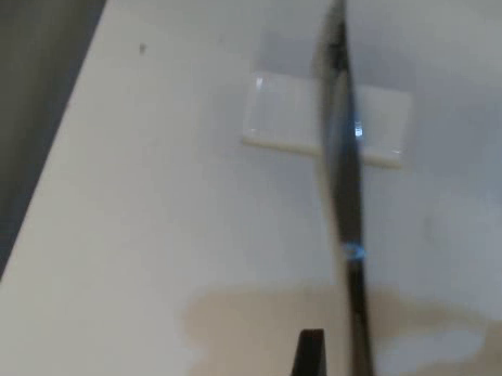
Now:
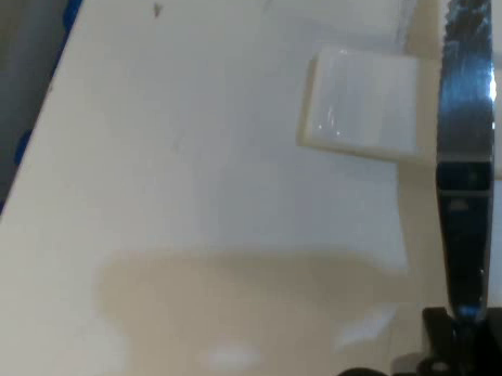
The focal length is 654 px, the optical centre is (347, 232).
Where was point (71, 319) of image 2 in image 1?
[78, 270]
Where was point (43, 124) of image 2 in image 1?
[62, 132]
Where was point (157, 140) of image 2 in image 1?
[139, 142]
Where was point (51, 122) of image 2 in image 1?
[67, 131]
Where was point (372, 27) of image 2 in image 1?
[290, 59]
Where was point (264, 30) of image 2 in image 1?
[214, 63]
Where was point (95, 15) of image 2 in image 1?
[98, 55]
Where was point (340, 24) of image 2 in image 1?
[268, 57]
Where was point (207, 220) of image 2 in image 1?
[173, 199]
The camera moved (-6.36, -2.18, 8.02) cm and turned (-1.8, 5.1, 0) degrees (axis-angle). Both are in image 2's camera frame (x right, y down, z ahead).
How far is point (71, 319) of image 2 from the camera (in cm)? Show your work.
Same point in image 1: (78, 270)
Lens distortion: small
Corrected for the turn = (78, 270) rotated by (1.8, -5.1, 0) degrees = (8, 251)
Disparity in y = 251 - 319 = -68 px
Pixels from centre = 251 - 232 = 19 px
Depth = (focal length · move down - pixels from centre · move ahead) / disparity = (654 · (-2.18) - 19 · 8.02) / (-68) = (-1425.72 - 152.38) / (-68) = -1578.1 / (-68) = 23.2 cm
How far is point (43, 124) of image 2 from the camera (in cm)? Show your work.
Same point in image 1: (62, 132)
Lens distortion: small
Corrected for the turn = (62, 132) rotated by (1.8, -5.1, 0) degrees = (-12, 106)
Disparity in x = -12 - 43 = -55 px
Pixels from centre = -12 - 347 = -359 px
Depth = (focal length · move right - pixels from centre · move ahead) / disparity = (654 · (-6.36) - (-359) · 8.02) / (-55) = (-4159.44 - (-2879.18)) / (-55) = -1280.26 / (-55) = 23.3 cm
